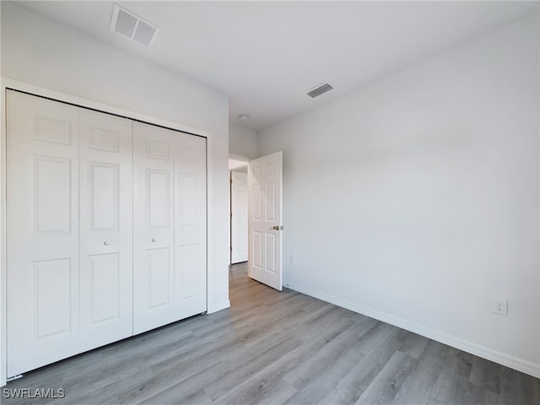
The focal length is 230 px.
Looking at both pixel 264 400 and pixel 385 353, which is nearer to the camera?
pixel 264 400

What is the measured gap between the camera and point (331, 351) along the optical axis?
6.29ft

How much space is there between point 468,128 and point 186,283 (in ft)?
9.88

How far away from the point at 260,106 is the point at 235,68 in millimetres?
858

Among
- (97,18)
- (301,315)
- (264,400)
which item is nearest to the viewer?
(264,400)

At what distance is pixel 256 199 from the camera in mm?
3732

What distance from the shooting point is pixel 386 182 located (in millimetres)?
2422

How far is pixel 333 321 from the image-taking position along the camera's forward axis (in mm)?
2449

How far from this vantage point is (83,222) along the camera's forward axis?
5.93ft

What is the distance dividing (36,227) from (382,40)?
120 inches

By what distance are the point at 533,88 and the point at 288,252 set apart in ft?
9.75

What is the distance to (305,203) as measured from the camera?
3.28 m

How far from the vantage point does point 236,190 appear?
16.9ft

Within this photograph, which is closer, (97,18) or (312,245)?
(97,18)

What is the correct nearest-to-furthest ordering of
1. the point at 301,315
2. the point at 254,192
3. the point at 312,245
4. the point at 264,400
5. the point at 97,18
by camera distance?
1. the point at 264,400
2. the point at 97,18
3. the point at 301,315
4. the point at 312,245
5. the point at 254,192

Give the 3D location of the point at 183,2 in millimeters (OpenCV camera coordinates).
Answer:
(-600, -1384, 1571)

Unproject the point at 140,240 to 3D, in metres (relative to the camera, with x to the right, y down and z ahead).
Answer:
(-1.21, 0.36, 2.11)

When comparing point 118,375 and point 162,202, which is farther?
point 162,202

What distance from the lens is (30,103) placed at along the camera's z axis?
1614 mm

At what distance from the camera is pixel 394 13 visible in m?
1.65

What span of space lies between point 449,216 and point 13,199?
11.1 feet

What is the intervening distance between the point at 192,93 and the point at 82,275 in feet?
6.62

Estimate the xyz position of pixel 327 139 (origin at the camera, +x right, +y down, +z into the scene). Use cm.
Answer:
(77, -84, 301)
